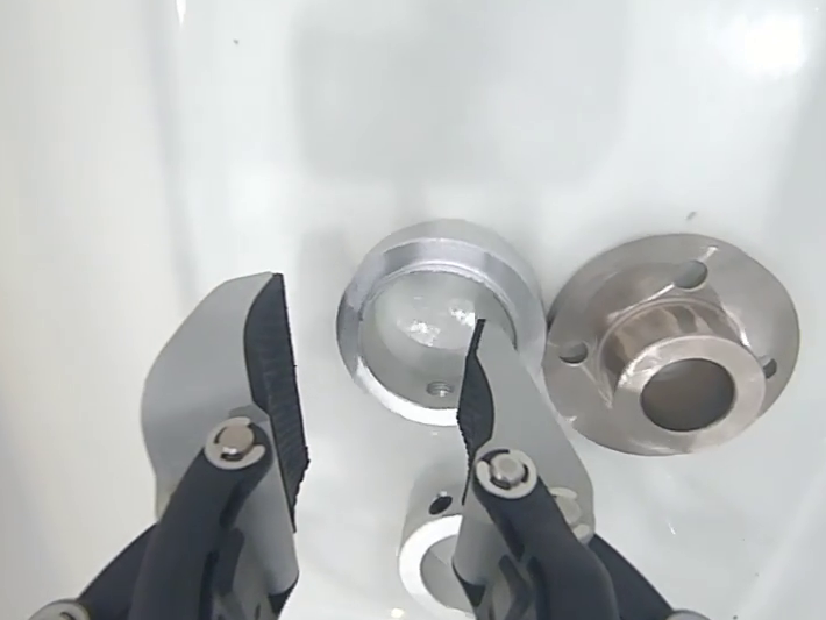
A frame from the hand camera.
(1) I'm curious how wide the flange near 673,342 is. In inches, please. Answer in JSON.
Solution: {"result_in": 2.2}
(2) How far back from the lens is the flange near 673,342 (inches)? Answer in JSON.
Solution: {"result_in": 4.5}
